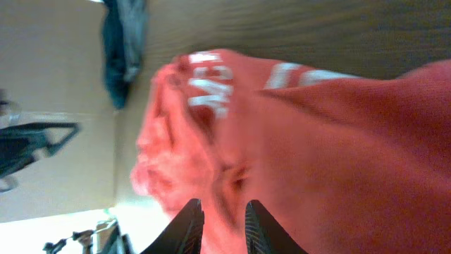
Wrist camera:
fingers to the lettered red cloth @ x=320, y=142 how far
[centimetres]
5.1 cm.
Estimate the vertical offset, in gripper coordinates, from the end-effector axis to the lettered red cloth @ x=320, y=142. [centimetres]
Up: 2.3 cm.
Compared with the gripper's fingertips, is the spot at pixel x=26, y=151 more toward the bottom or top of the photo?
Top.
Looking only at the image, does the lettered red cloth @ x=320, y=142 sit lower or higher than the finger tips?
Higher.
